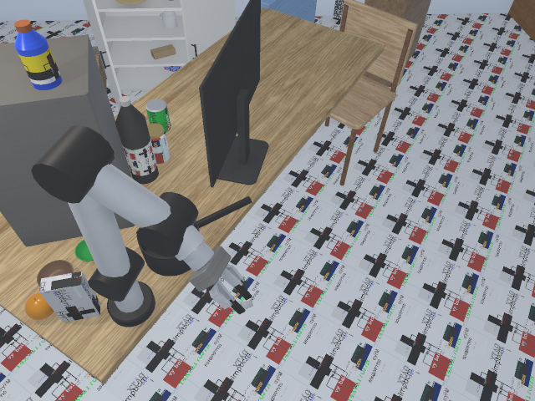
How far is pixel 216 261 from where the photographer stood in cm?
88.7

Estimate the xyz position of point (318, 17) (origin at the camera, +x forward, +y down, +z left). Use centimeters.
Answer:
(386.2, -164.2, -46.2)

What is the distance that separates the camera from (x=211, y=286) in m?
0.877

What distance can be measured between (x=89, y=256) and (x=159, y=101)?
61.4 centimetres

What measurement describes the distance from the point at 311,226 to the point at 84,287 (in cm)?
148.2

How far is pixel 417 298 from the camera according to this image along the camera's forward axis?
2081 mm

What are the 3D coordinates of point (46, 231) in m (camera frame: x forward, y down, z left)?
(1.237, 0.090, 0.637)

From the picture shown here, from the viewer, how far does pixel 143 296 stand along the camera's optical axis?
1131 millimetres

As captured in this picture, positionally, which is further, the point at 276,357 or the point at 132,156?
the point at 276,357

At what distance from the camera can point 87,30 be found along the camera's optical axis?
11.910 ft

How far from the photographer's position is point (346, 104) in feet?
7.564

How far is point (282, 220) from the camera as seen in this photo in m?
2.372

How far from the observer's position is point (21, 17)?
368.3 cm

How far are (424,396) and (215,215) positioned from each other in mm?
1251

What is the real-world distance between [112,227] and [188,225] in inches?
5.86

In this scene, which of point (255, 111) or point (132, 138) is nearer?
point (132, 138)
